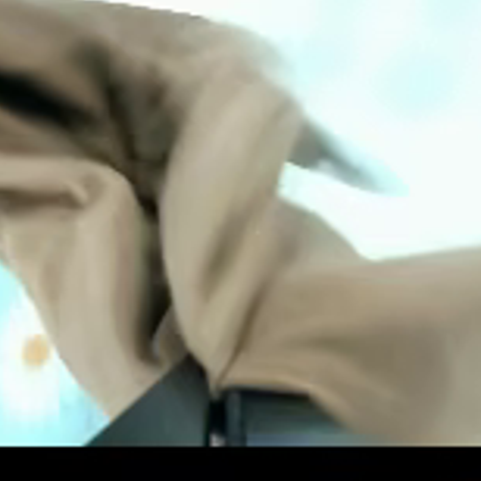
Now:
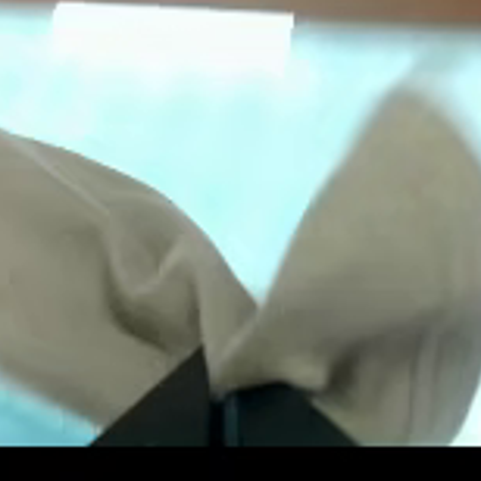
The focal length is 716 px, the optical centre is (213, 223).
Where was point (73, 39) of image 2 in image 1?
out of view
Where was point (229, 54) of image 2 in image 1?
out of view
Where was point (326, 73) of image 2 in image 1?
out of view
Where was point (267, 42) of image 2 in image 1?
out of view
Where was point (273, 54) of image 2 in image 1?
out of view
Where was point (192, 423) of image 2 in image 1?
on the gripper
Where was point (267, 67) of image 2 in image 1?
out of view
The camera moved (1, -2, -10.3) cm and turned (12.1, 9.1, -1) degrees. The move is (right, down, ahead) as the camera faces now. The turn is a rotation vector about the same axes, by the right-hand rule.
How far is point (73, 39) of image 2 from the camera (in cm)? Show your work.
Match in image 1: out of view, so can't triangulate
Depth by eye ≈ 80.9 cm
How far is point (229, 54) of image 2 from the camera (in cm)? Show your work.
Match in image 1: out of view, so can't triangulate
Depth by eye ≈ 71.9 cm
